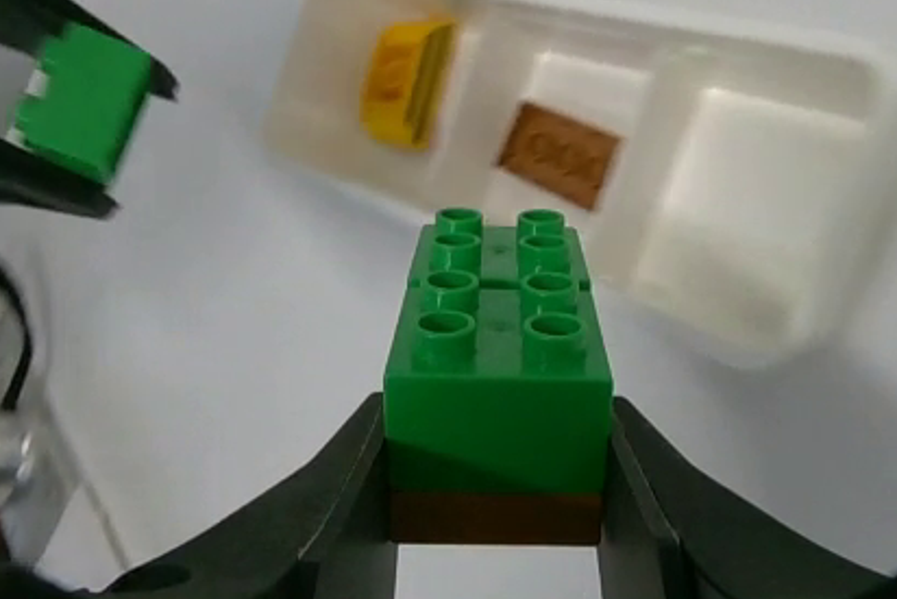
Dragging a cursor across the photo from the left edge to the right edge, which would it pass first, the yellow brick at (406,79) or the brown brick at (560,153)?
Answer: The yellow brick.
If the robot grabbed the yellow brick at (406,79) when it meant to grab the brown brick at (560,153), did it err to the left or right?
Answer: Left.
